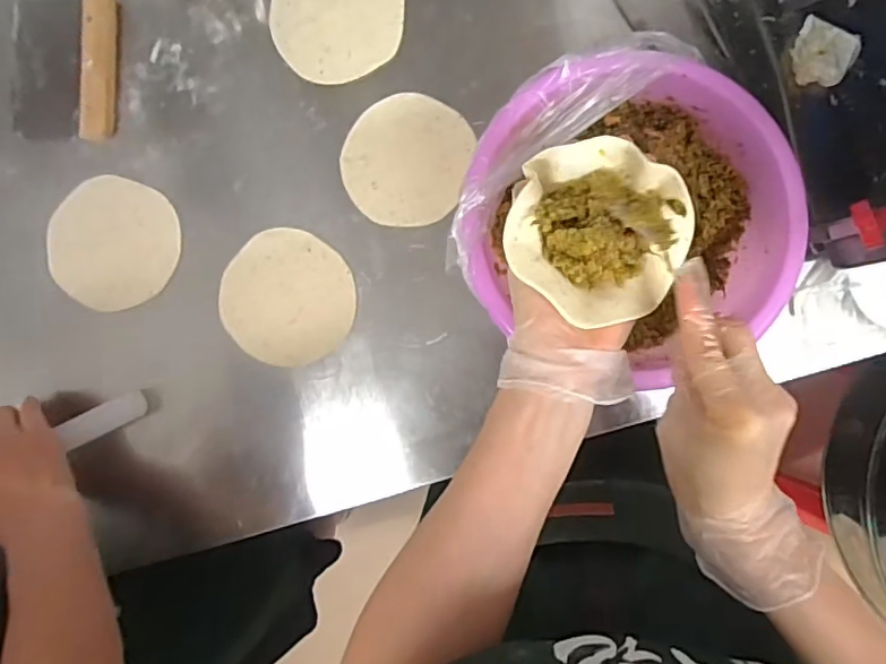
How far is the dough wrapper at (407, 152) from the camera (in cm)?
63.3
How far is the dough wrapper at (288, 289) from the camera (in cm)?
61.7
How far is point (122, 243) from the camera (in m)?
0.628
